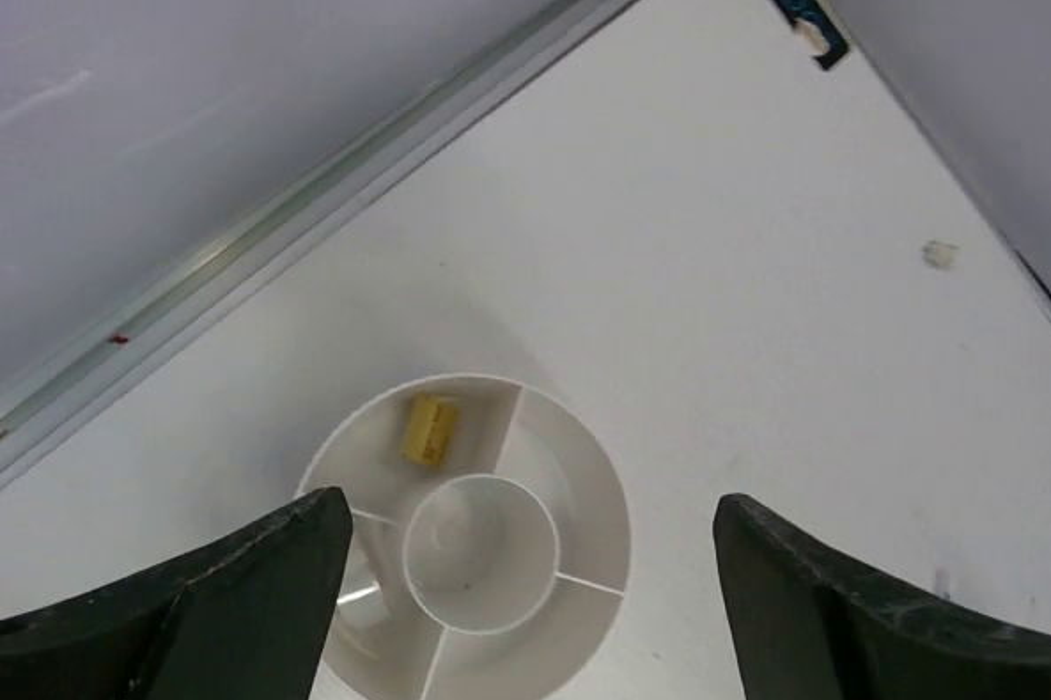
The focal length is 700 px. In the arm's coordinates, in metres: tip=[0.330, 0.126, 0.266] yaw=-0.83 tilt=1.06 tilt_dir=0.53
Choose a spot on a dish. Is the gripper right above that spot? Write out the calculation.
Dish: pixel (603, 509)
Where the gripper would land: (425, 514)
Error right in the picture ~ 0.089 m
Error up in the picture ~ 0.004 m
Picture right, in the arm's axes = (cos(yaw), sin(yaw)) = (cos(-0.83), sin(-0.83)) = (0.675, -0.738)
Picture up, in the arm's axes = (-sin(yaw), cos(yaw)) = (0.738, 0.675)
Move = error right * picture right + error up * picture up = 0.089 * (0.675, -0.738) + 0.004 * (0.738, 0.675) = (0.063, -0.063) m
Target = tip + move = (0.330, 0.126) + (0.063, -0.063) = (0.393, 0.063) m
Distance to move = sqrt(0.063**2 + (-0.063)**2) = 0.089 m
Lined up (within 0.02 m)? 0.089 >= 0.02, so no
